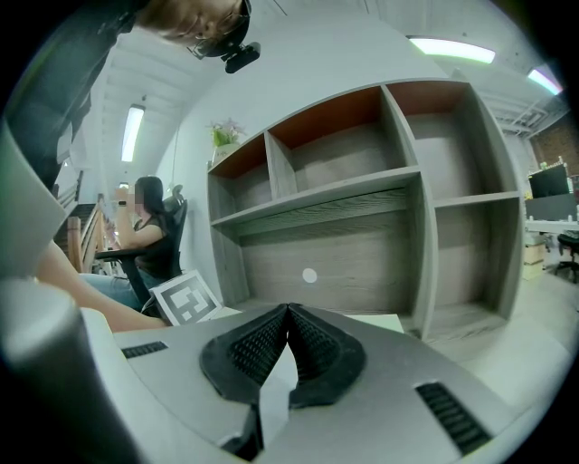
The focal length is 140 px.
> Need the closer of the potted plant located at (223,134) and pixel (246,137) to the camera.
the potted plant located at (223,134)
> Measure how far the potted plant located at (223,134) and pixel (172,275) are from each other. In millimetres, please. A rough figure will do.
770 mm
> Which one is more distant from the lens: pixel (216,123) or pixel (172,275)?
pixel (172,275)
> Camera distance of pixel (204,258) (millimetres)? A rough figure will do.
797 mm
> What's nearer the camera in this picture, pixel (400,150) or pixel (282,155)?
pixel (400,150)
